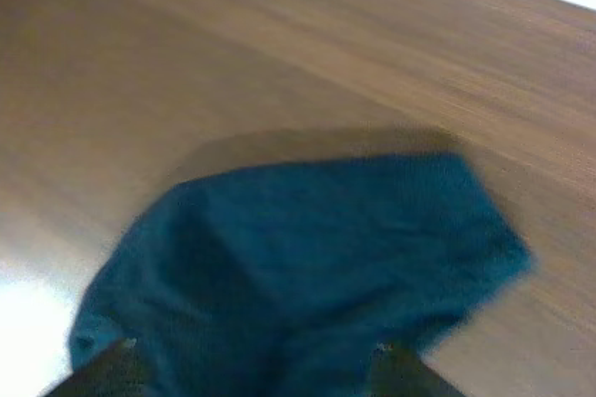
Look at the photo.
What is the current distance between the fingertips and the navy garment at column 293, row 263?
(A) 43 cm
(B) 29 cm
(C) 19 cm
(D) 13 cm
(B) 29 cm
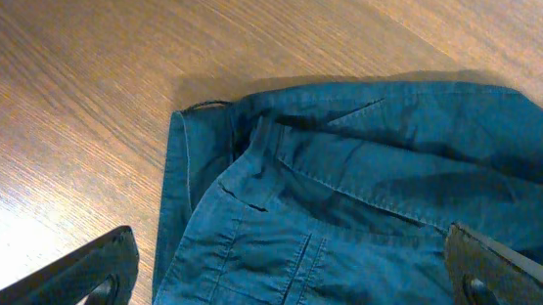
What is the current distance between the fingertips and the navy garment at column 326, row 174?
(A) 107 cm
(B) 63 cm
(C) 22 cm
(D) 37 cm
(C) 22 cm
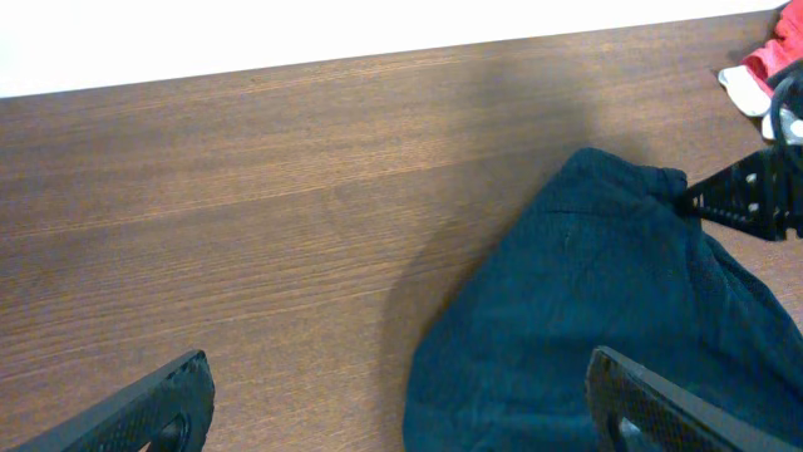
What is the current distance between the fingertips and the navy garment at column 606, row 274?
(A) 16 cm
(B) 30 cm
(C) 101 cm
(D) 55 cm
(B) 30 cm
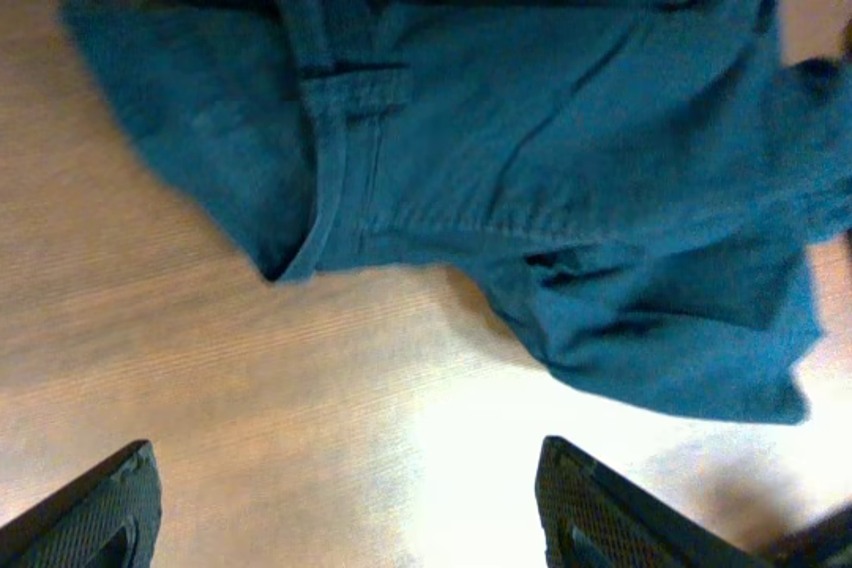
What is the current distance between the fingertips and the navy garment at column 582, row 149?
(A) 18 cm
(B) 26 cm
(A) 18 cm
